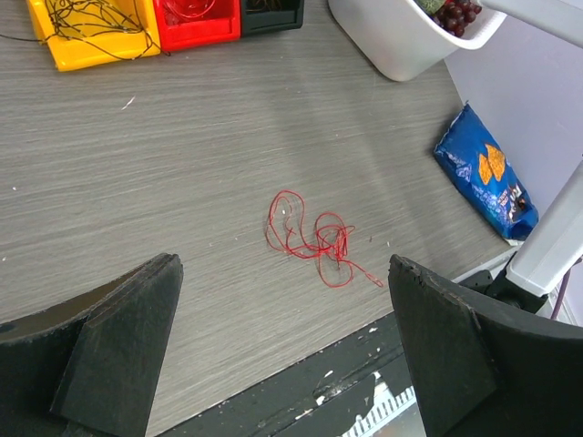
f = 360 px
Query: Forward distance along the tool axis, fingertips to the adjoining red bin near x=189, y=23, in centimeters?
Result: 40.3
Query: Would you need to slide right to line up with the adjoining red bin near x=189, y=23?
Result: No
